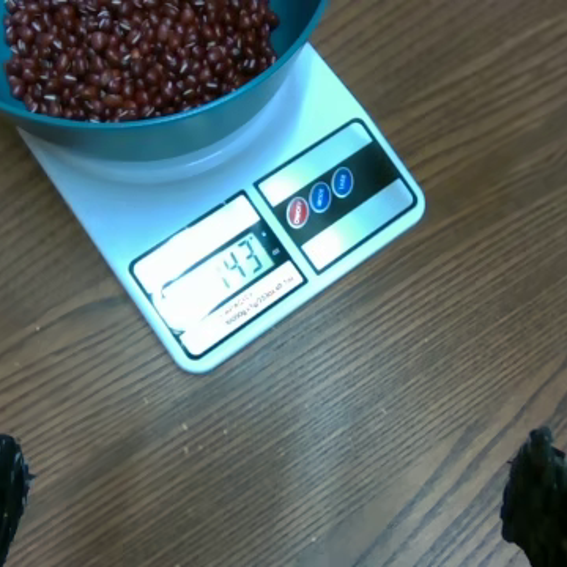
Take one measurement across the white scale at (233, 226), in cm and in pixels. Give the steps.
Actual size ≈ 14.9 cm
Edges: (106, 258), (348, 93)
Size in pixels = √((348 − 106)² + (258 − 93)²) = 293 px
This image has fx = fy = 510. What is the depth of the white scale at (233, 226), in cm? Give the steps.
Distance = focal length × actual size / size in pixels = 510 × 14.9 / 293 = 25.9 cm
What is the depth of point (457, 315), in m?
0.268
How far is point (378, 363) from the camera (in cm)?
25.9
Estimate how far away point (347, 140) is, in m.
0.263
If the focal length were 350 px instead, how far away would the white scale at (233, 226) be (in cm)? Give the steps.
Distance = focal length × actual size / size in pixels = 350 × 14.9 / 293 = 17.8 cm
